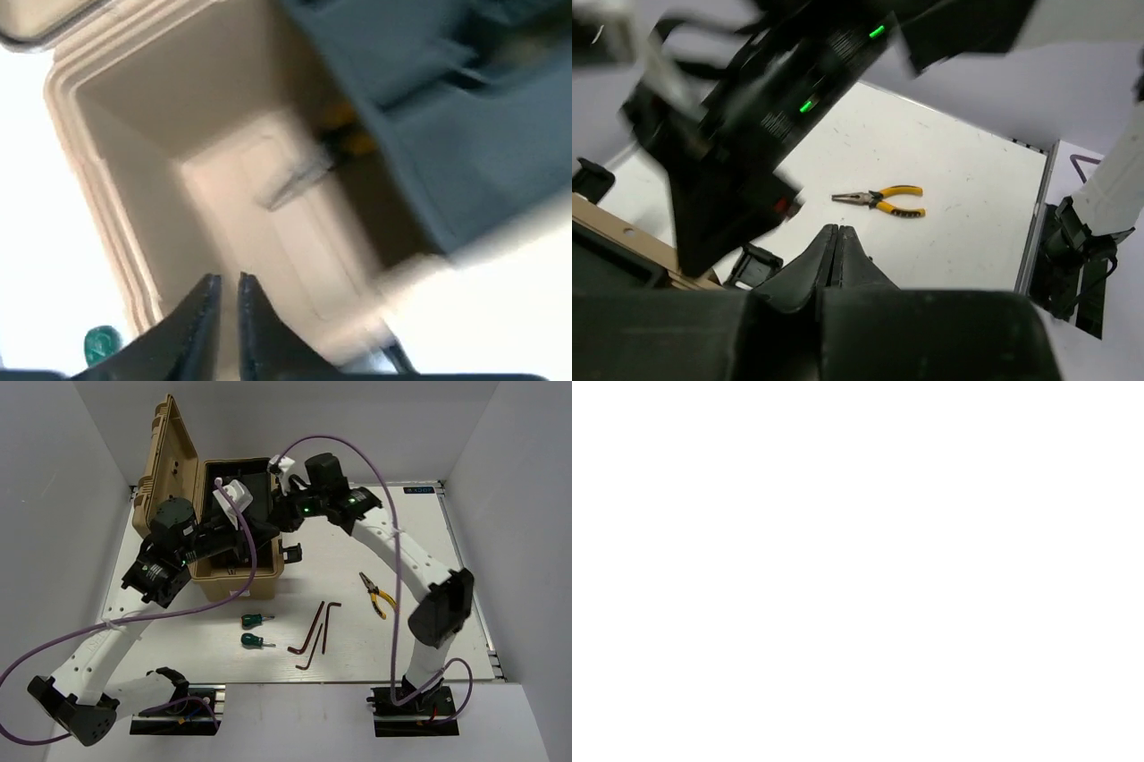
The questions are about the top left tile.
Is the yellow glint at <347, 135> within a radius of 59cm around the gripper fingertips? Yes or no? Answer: Yes
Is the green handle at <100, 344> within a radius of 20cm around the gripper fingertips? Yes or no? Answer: No
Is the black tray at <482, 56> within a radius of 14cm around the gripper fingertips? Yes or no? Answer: No
